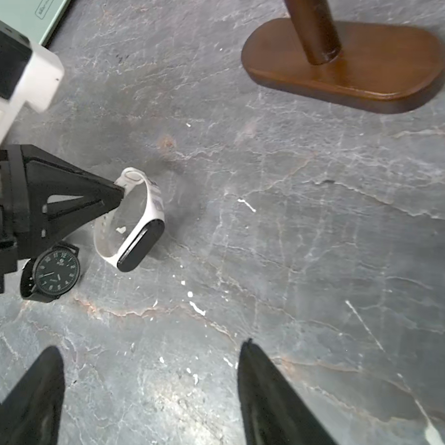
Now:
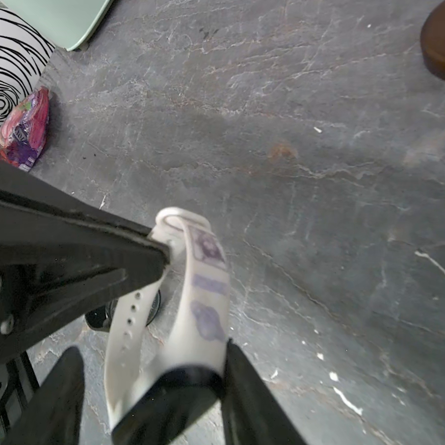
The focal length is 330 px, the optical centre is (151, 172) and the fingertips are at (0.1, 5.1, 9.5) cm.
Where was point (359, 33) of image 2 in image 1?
[215, 55]
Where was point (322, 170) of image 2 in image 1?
[190, 153]
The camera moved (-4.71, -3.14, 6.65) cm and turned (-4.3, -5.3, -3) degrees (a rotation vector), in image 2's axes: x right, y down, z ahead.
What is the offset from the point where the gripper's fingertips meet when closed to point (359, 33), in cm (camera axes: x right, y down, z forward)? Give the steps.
Match in image 1: (215, 55)
Lens distortion: small
Corrected for the turn = (215, 55) rotated by (4.3, 5.3, 3) degrees = (257, 28)
Parallax in x = 257 − 359 = -102 px
Pixels from centre = 257 − 151 = 106 px
Depth = (focal length × move right − pixels from centre × move ahead) / parallax = (330 × (-4.71) − 106 × 6.65) / (-102) = (-1554.3 − 704.9) / (-102) = -2259.2 / (-102) = 22.1 cm
Right of the camera ≈ 13.9 cm
Down from the camera ≈ -8.7 cm
Offset = (right, down, depth) − fingertips = (13.9, -8.7, 22.1) − (0.1, 5.1, 9.5) = (13.8, -13.8, 12.6) cm
Between the fingers? no
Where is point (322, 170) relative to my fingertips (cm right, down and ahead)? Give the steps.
Match in image 1: (190, 153)
Lens distortion: small
Corrected for the turn = (190, 153) rotated by (4.3, 5.3, 3) degrees = (223, 130)
Parallax in x = 223 − 322 = -99 px
Pixels from centre = 223 − 151 = 72 px
Depth = (focal length × move right − pixels from centre × move ahead) / parallax = (330 × (-4.71) − 72 × 6.65) / (-99) = (-1554.3 − 478.8) / (-99) = -2033.1 / (-99) = 20.5 cm
Right of the camera = (x − centre x) × depth / focal length = (322 − 151) × 20.5 / 330 = 10.6 cm
Down from the camera = (y − centre y) × depth / focal length = (170 − 172) × 20.5 / 330 = -0.1 cm
Offset = (right, down, depth) − fingertips = (10.6, -0.1, 20.5) − (0.1, 5.1, 9.5) = (10.5, -5.2, 11.0) cm
Between the fingers? no
